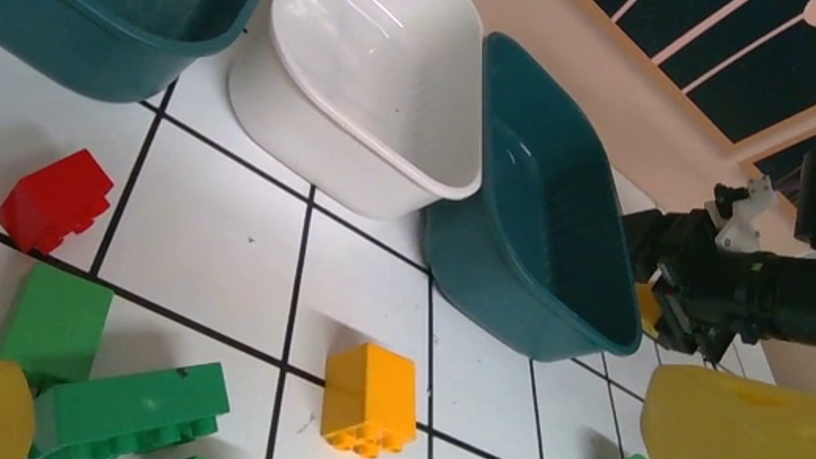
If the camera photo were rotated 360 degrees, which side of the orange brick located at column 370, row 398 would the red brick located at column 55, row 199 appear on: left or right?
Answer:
Left
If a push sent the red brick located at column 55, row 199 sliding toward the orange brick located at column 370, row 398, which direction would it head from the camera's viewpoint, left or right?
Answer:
Right
